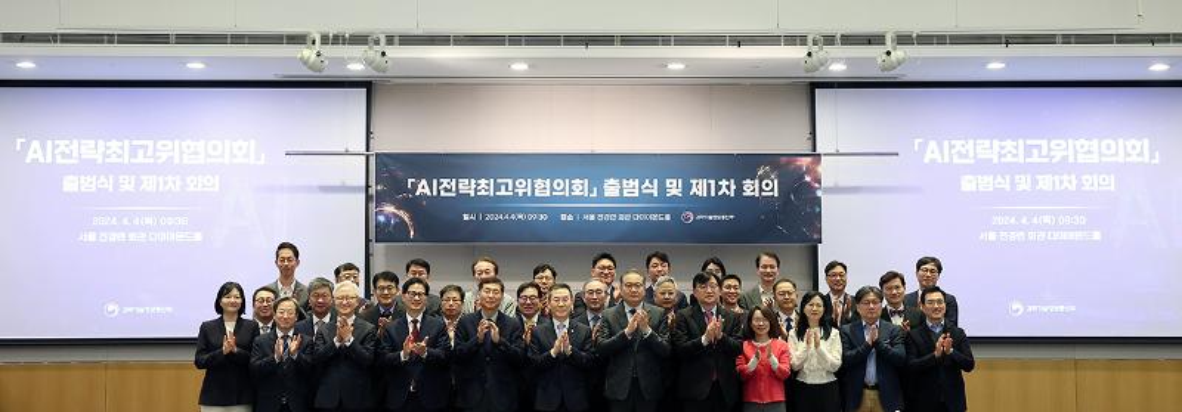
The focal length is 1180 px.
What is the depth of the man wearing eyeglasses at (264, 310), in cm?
626.6
